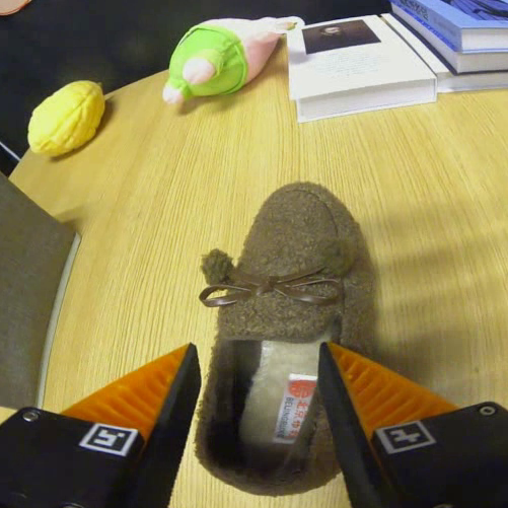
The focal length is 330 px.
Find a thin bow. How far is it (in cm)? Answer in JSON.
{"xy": [244, 285], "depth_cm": 16.6}
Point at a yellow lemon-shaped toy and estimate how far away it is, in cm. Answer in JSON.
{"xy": [60, 131], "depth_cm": 49.3}
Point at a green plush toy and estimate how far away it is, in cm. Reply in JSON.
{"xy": [226, 45], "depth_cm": 37.6}
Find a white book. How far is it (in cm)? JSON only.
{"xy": [357, 72], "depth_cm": 34.0}
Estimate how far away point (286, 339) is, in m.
0.143
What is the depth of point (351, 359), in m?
0.125
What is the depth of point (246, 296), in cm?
16.1
